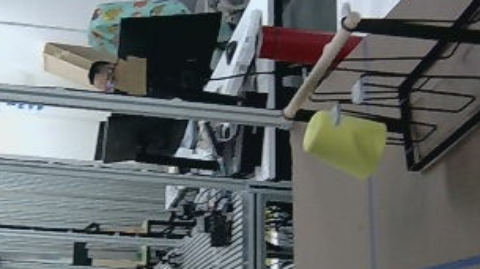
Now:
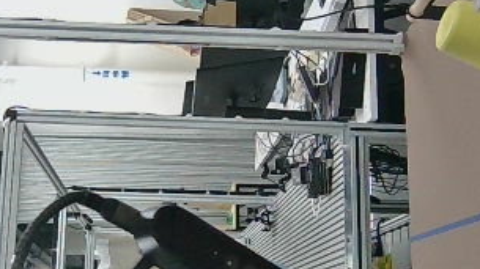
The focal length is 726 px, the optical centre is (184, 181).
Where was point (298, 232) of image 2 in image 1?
out of view
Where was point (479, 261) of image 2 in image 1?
out of view
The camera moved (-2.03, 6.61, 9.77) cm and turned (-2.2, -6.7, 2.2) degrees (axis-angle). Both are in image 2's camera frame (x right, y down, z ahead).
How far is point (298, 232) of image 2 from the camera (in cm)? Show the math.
Same point in image 1: out of view, so can't triangulate
Estimated depth ≈ 259.7 cm
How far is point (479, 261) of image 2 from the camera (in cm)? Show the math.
Same point in image 1: out of view, so can't triangulate
Estimated depth ≈ 106.5 cm
